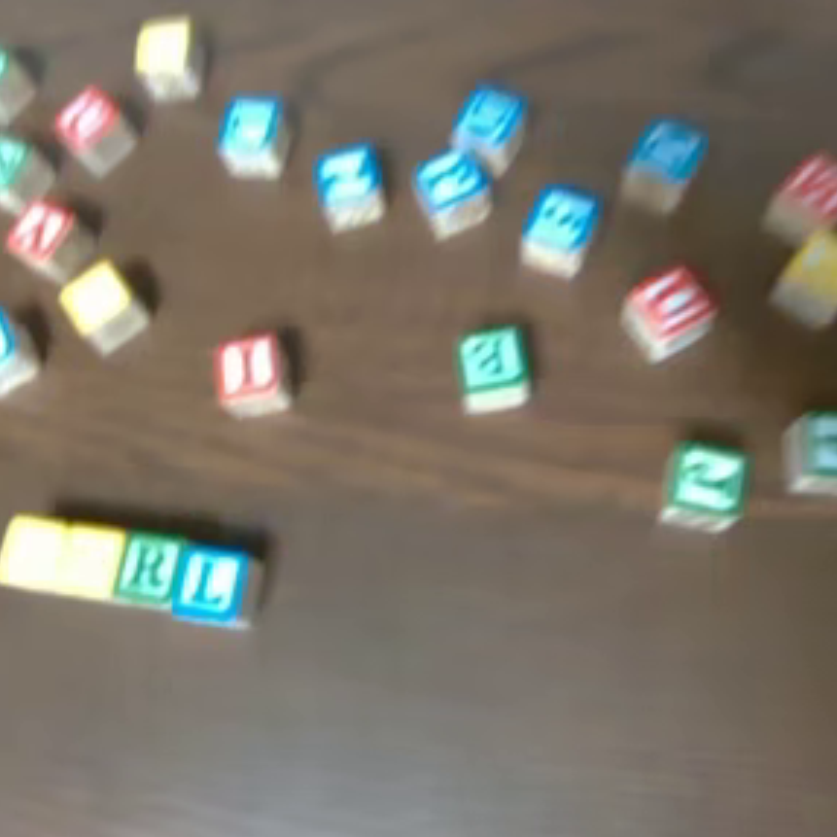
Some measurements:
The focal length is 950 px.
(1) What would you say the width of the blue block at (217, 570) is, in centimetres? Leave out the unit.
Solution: 3.4
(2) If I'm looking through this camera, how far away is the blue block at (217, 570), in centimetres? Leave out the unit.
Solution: 43.3
